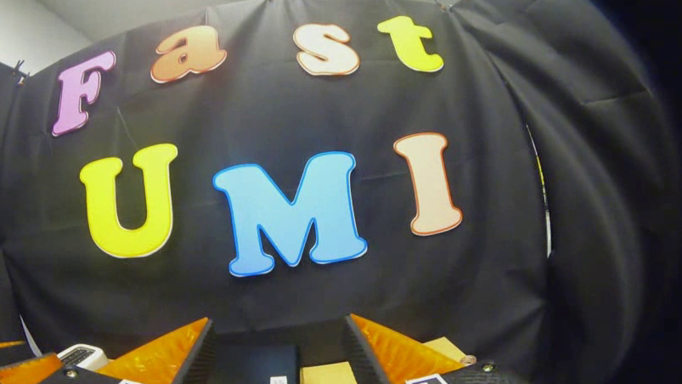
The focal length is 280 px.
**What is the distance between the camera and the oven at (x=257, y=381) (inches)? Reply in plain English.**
About 13.7 in.

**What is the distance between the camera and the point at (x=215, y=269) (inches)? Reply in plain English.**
About 22.6 in.

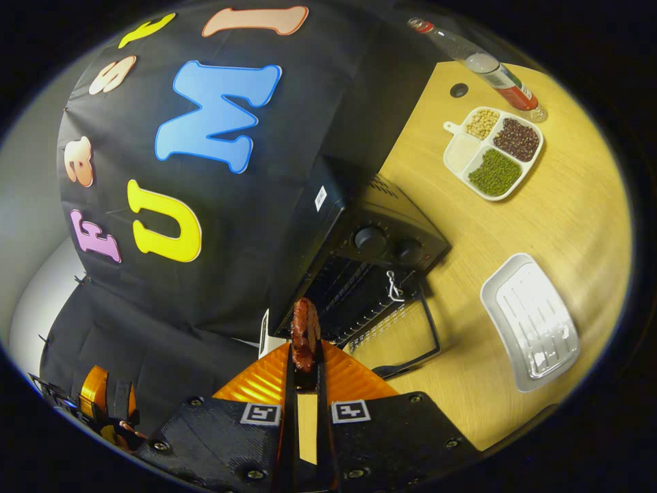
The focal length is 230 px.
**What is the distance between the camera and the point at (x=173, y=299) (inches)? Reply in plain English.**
About 29.3 in.

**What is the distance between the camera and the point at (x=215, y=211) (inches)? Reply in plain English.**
About 22.2 in.

